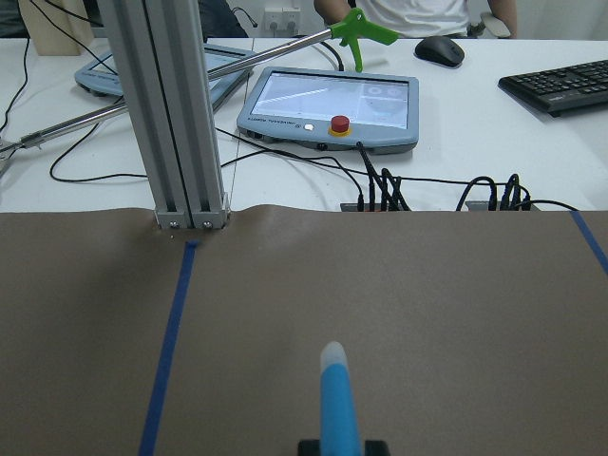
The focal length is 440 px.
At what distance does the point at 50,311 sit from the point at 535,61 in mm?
1034

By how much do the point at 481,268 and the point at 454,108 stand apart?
49.6cm

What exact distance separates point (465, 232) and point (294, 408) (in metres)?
0.250

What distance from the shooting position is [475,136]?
75.7 cm

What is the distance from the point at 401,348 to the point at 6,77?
3.130 ft

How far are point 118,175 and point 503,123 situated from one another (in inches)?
25.99

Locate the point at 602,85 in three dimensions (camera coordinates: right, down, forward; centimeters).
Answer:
(56.6, -26.7, 82.7)

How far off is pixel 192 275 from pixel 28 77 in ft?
2.465

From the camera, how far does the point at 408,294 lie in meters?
0.394

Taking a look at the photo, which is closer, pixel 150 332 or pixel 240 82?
pixel 150 332

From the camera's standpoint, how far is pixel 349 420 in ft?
0.596

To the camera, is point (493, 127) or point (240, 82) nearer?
point (493, 127)

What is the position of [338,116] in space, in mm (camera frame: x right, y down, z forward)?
(55, -175, 697)

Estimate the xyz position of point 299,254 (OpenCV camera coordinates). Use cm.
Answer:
(-0.4, 2.7, 42.5)

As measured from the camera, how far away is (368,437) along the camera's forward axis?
30.7 cm

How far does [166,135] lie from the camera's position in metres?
0.365

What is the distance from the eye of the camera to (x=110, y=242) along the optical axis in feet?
1.413

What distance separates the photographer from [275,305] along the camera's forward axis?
1.257 feet

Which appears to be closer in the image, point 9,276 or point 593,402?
point 593,402

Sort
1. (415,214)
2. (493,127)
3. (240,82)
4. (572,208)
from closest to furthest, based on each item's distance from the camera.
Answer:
(415,214), (572,208), (493,127), (240,82)

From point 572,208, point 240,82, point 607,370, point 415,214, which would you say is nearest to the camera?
point 607,370

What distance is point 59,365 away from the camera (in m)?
0.341

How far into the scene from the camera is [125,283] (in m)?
0.397
